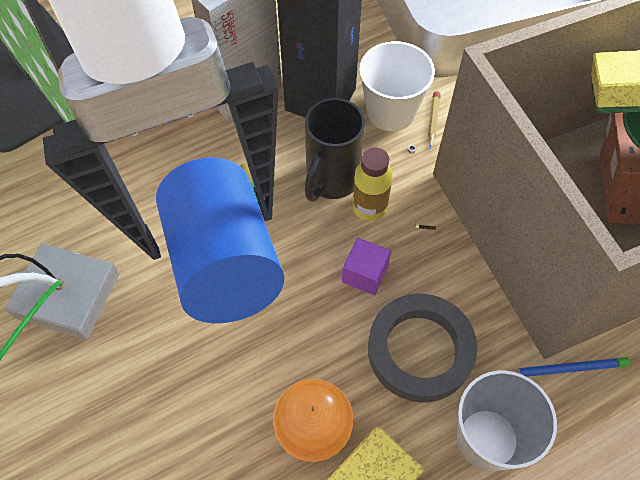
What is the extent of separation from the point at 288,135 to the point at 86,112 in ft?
1.754

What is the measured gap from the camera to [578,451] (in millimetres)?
1377

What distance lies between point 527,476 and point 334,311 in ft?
2.527

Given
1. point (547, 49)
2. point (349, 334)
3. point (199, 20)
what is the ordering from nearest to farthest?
point (199, 20)
point (547, 49)
point (349, 334)

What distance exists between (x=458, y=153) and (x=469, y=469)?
335mm

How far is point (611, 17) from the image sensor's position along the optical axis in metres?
0.724

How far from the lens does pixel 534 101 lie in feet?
2.641

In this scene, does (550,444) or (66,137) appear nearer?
(66,137)

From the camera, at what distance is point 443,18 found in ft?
3.286

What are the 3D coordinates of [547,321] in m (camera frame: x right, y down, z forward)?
(0.233, 0.083, 0.729)

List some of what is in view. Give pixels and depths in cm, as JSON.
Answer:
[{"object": "mug", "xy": [332, 158], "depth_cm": 78.9}]

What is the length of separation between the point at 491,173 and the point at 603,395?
0.264 meters

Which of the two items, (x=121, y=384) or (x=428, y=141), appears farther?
(x=428, y=141)

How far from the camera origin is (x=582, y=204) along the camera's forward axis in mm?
605

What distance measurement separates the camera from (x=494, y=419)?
28.94 inches

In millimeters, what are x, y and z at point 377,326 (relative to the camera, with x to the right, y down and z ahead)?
(62, 93, 762)

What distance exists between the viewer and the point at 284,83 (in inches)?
34.65

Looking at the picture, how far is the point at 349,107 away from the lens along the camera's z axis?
0.802 m
